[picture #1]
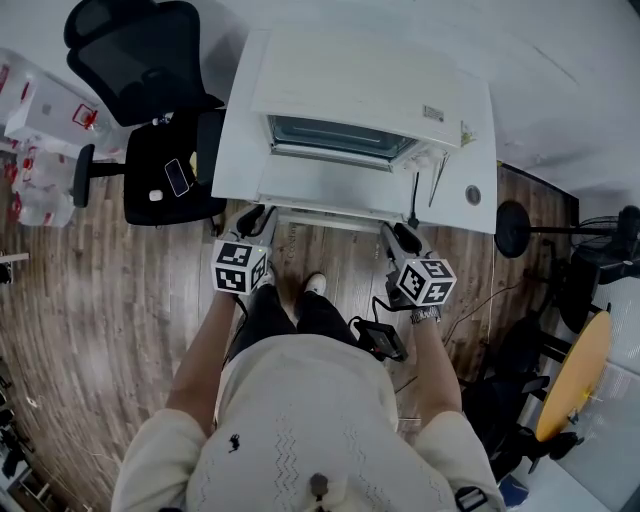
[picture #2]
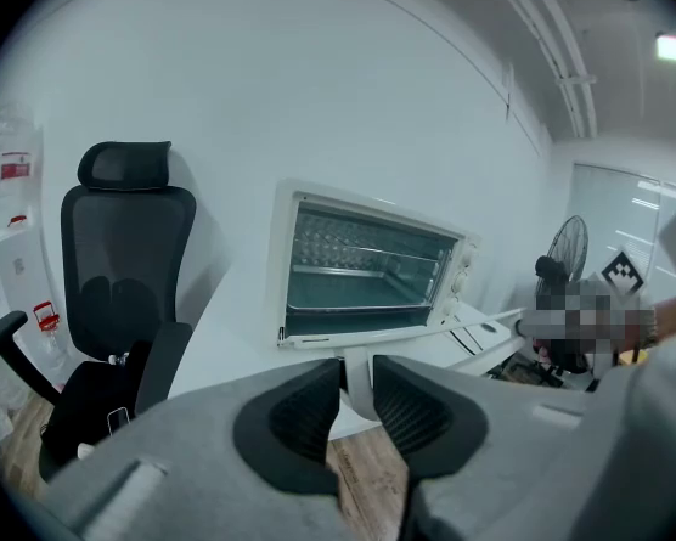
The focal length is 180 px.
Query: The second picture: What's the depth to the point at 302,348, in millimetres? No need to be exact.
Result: approximately 291 millimeters
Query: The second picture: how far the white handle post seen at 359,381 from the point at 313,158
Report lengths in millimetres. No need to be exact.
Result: approximately 691 millimeters
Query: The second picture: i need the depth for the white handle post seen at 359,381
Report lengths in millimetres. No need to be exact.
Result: approximately 98 millimeters
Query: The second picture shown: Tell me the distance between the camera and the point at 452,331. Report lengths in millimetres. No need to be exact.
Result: approximately 432 millimeters
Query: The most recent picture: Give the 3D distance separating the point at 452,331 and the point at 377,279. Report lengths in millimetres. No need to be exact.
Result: approximately 262 millimeters
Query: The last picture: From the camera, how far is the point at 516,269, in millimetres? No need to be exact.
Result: approximately 1448 millimeters
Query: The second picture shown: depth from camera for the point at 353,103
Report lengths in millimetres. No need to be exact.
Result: approximately 554 millimeters
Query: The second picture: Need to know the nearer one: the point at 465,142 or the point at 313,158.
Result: the point at 313,158
